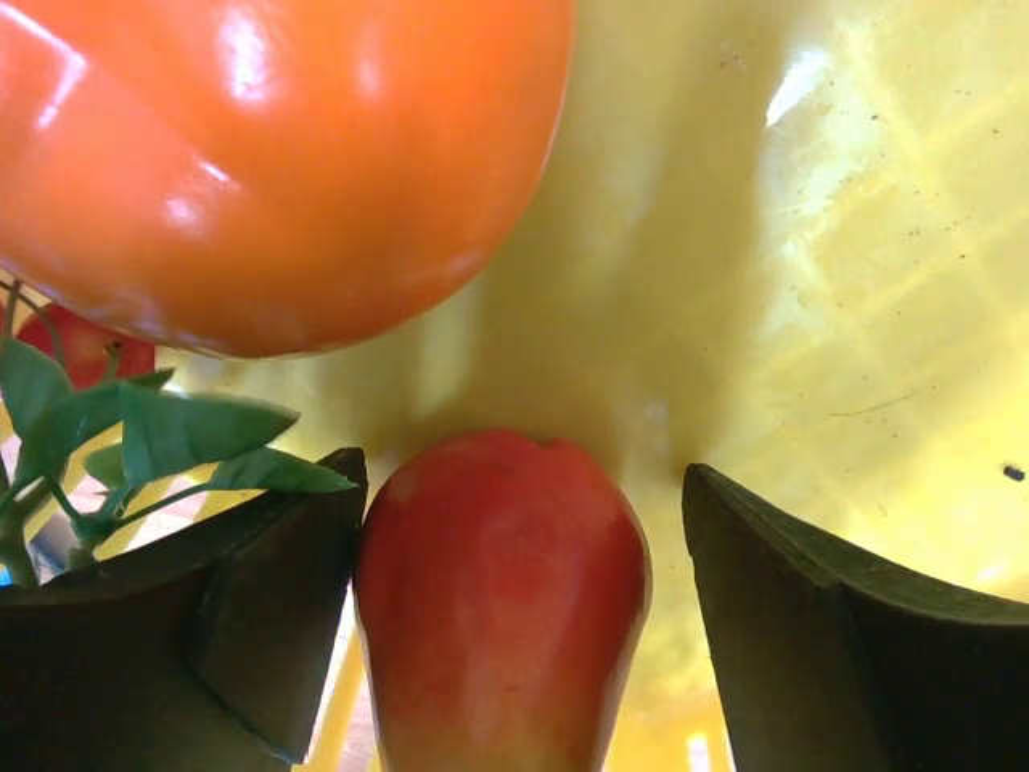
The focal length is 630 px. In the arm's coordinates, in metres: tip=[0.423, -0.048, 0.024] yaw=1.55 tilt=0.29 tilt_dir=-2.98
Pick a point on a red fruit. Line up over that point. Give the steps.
Red fruit: at (502, 579)
Spot straight below the gripper: (521, 469)
Error right in the picture ≈ 0.000 m
Error up in the picture ≈ 0.012 m, after correcting for the viewing angle (in raw pixels, the point is below the landing spot)
Picture right, in the arm's axes = (cos(yaw), sin(yaw)) = (cos(1.55), sin(1.55)) = (0.021, 1.000)
Picture up, in the arm's axes = (-sin(yaw), cos(yaw)) = (-1.000, 0.021)
Move = error right × picture right + error up × picture up = 0.000 × (0.021, 1.000) + 0.012 × (-1.000, 0.021) = (-0.012, 0.000) m
New position = tip + move = (0.423, -0.048) + (-0.012, 0.000) = (0.411, -0.048) m
Length of the move = √((-0.012)² + 0.000²) = 0.012 m
Lined up before moving (within 0.02 m)? 0.012 < 0.02, so yes
